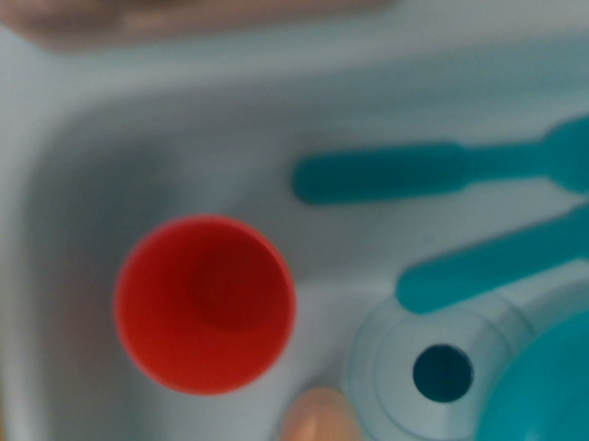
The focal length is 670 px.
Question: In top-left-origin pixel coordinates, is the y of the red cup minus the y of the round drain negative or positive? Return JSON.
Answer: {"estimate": "negative"}

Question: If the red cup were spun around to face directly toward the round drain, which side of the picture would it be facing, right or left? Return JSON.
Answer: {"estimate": "right"}

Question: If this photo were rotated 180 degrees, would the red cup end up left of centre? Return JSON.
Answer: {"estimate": "no"}

